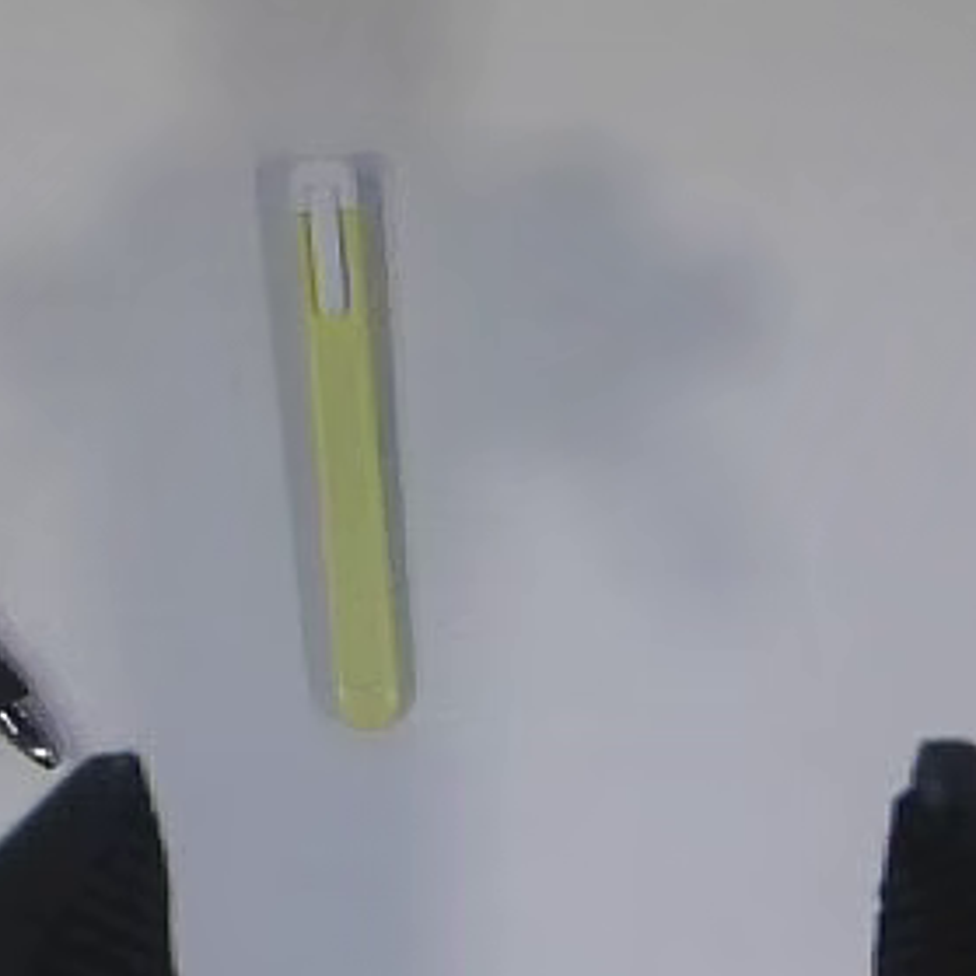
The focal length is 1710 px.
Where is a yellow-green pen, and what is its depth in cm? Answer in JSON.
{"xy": [348, 442], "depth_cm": 38.2}
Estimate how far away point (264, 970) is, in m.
0.38
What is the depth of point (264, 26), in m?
0.41
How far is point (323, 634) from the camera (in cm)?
38.5
